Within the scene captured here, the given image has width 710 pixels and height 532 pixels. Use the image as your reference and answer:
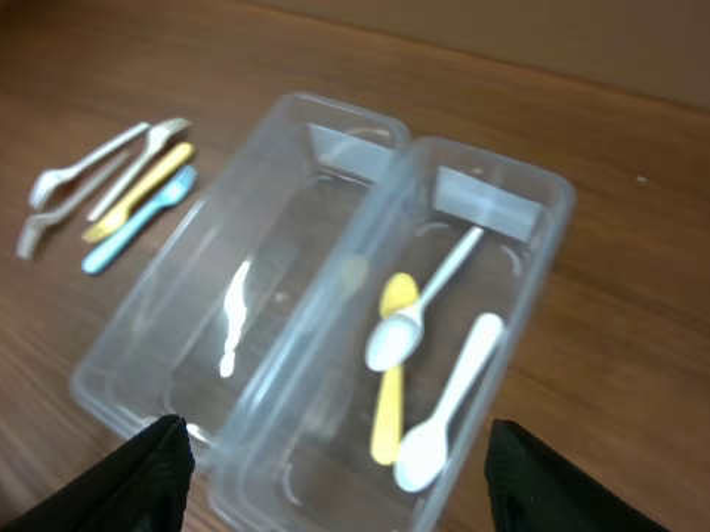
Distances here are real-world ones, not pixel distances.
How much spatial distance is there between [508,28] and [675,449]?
1.411ft

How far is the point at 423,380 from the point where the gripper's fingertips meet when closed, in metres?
0.32

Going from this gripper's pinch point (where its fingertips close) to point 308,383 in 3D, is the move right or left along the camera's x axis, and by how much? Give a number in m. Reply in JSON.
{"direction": "left", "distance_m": 0.037}

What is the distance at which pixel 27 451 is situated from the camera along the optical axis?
1.374ft

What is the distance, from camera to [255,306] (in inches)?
17.90

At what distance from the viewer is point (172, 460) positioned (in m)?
0.08

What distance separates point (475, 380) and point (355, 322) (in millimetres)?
113

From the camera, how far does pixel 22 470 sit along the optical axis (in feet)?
1.35

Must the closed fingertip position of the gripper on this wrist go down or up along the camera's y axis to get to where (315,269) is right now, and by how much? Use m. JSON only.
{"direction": "up", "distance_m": 0.031}

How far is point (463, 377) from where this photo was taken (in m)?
0.39

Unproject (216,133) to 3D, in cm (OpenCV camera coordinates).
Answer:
(-16.5, -15.8, 56.5)

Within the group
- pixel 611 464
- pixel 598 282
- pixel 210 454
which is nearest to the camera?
pixel 611 464

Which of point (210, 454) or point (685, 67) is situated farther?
point (685, 67)

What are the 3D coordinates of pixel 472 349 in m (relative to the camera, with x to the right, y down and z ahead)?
(0.097, 0.069, 0.401)

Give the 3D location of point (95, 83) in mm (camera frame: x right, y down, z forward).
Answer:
(-358, -252, 642)

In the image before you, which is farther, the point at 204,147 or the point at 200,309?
the point at 204,147

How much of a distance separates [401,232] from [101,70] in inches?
19.83

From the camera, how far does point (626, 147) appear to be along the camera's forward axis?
1.579ft

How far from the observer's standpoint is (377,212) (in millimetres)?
385

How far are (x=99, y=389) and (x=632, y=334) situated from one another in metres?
0.43

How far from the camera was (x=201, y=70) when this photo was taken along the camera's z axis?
62.1 centimetres

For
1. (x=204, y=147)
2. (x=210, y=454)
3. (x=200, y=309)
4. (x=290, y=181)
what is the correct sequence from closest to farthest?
(x=210, y=454)
(x=200, y=309)
(x=290, y=181)
(x=204, y=147)

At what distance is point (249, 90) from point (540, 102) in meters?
0.34

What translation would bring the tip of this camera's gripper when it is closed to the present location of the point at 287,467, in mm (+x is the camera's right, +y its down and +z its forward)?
(-51, 129, 290)

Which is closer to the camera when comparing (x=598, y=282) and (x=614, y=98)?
(x=598, y=282)

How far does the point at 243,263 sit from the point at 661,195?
40.2 centimetres

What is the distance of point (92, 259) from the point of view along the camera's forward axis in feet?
1.65
